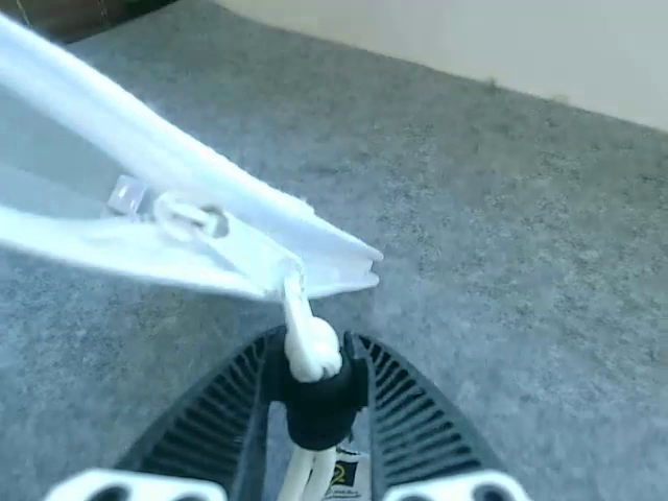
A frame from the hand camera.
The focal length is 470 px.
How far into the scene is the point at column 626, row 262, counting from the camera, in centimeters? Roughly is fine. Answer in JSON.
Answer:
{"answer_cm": 27}
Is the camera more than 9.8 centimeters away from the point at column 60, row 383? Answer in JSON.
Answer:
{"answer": true}
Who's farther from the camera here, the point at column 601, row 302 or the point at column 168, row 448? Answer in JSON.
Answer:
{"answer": "point at column 601, row 302"}
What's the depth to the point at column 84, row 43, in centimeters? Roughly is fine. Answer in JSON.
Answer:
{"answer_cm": 55}
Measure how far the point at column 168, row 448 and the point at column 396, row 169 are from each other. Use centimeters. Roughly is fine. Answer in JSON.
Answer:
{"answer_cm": 29}
